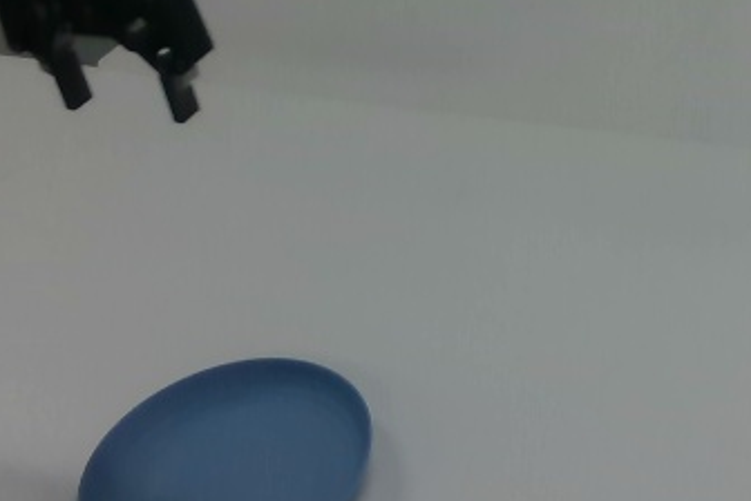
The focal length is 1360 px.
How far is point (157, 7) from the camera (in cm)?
84.6
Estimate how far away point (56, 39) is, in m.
0.899
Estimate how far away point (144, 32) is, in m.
0.875
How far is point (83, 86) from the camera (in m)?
0.948
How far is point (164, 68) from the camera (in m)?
0.875
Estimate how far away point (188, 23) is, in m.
0.871
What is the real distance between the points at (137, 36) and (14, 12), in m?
0.099
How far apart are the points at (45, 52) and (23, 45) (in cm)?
1.9
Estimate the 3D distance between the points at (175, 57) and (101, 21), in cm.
5.2
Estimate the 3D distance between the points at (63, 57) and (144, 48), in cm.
9.1
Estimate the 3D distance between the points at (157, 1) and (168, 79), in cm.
6.4
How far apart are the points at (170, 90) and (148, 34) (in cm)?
3.9
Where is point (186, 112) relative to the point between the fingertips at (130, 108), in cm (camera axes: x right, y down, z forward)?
4.6, 0.5, -3.1
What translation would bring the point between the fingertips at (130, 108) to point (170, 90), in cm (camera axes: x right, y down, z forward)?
3.8, -0.9, -4.0
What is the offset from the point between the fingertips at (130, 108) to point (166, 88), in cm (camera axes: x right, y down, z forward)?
3.5, -1.1, -4.3
